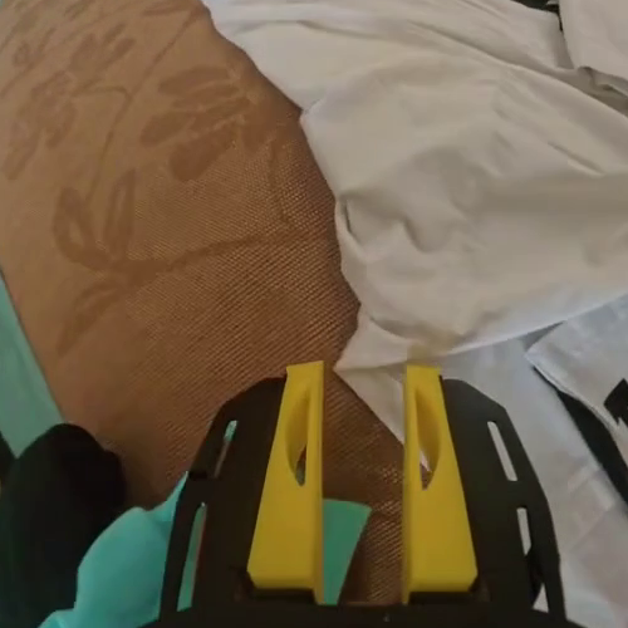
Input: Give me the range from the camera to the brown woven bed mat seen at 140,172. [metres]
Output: 0.275
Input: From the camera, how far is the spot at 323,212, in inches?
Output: 9.0
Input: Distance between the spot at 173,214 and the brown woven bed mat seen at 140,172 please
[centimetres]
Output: 6.5
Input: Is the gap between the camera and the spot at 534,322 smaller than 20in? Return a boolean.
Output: True
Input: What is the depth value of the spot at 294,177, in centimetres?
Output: 24.0
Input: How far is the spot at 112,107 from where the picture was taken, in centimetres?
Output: 30.8
